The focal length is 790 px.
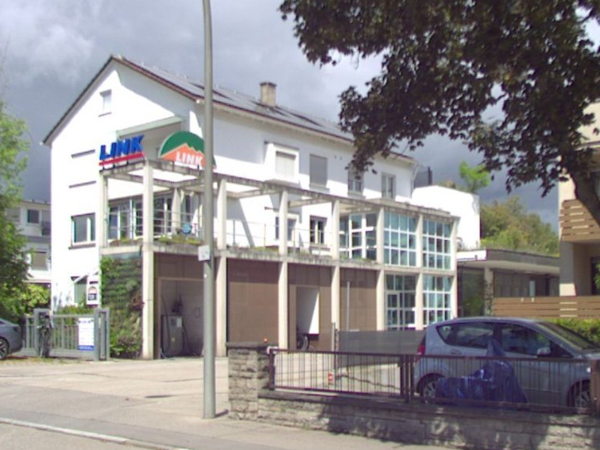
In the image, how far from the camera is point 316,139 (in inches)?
1459

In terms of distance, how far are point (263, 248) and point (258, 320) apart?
16.0 feet

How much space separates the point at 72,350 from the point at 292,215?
1238 centimetres

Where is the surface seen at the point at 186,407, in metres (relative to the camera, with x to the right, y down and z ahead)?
(-1.95, 3.04, 13.41)

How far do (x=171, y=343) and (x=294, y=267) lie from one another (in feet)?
20.5

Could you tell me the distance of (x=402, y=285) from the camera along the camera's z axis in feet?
129

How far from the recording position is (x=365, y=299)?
3544cm

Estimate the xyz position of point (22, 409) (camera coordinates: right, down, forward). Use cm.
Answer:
(-475, 307, 1337)

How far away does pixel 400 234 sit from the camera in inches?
1492

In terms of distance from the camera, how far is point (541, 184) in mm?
8475

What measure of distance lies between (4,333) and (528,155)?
2057 centimetres

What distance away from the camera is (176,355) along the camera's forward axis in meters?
28.2

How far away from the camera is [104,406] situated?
1360cm

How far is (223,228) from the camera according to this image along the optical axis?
28609mm

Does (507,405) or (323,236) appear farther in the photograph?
(323,236)

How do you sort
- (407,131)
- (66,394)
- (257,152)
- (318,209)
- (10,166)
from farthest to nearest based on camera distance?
1. (318,209)
2. (257,152)
3. (10,166)
4. (66,394)
5. (407,131)

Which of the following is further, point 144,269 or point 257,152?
point 257,152

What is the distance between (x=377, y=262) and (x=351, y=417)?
30.2 meters

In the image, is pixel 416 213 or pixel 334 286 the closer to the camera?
pixel 334 286

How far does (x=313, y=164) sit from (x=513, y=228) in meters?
15.0

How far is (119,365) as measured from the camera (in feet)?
82.0

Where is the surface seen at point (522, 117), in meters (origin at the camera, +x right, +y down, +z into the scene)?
(2.40, -1.12, 8.70)

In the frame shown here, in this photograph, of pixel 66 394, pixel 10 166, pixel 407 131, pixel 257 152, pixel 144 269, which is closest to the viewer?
pixel 407 131
